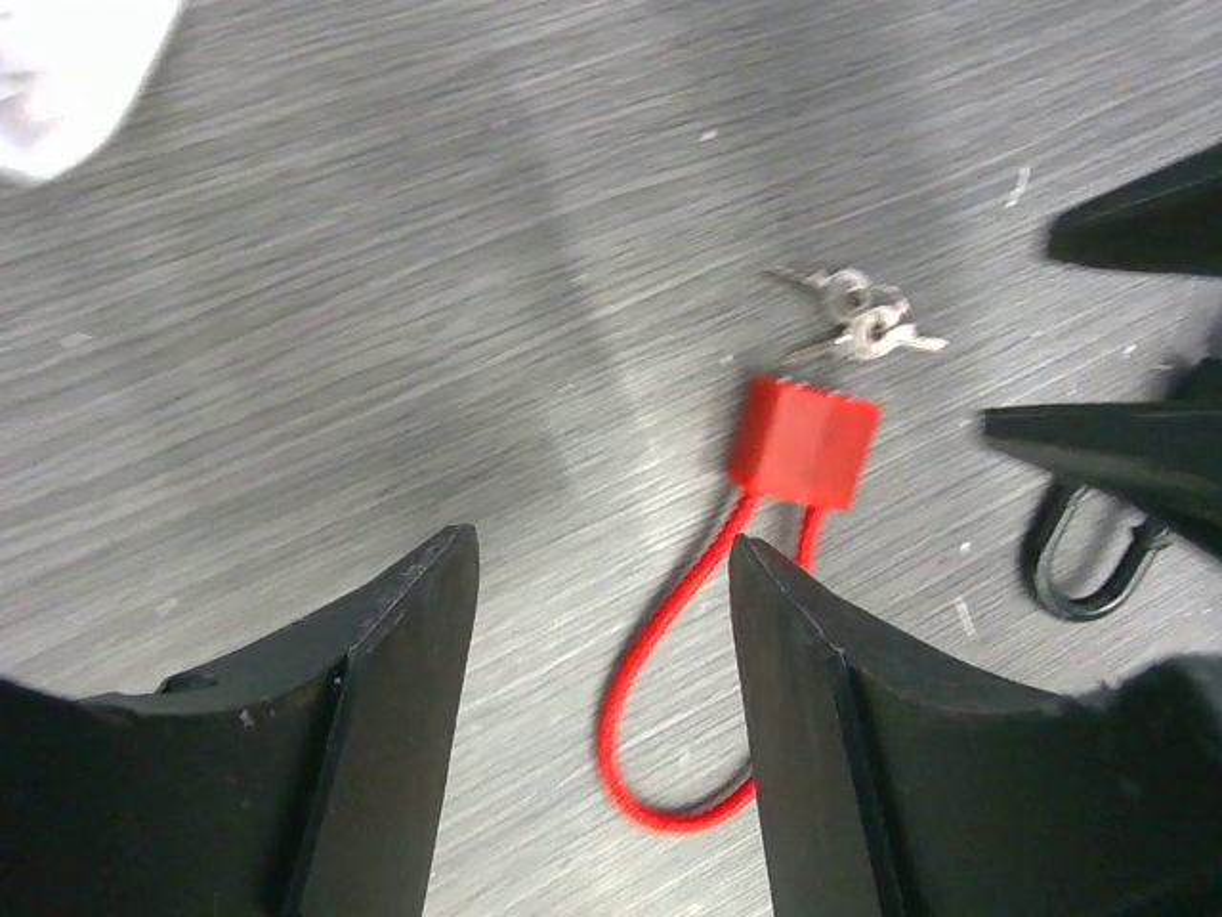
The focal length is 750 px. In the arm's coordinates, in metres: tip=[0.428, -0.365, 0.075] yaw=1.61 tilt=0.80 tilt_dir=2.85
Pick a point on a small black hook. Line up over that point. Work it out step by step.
Small black hook: at (1062, 497)
Where the gripper would land: (544, 502)
Error right in the image ≈ 0.171 m
Error up in the image ≈ -0.006 m
Image right, in the arm's axes = (cos(yaw), sin(yaw)) = (cos(1.61), sin(1.61)) = (-0.039, 0.999)
Image up, in the arm's axes = (-sin(yaw), cos(yaw)) = (-0.999, -0.039)
Move = error right × image right + error up × image up = 0.171 × (-0.039, 0.999) + (-0.006) × (-0.999, -0.039) = (-0.001, 0.171) m
New position = tip + move = (0.428, -0.365) + (-0.001, 0.171) = (0.427, -0.194) m
Distance to move = √((-0.001)² + 0.171²) = 0.171 m
Already lined up (within 0.02 m)? 0.171 ≥ 0.02, so no
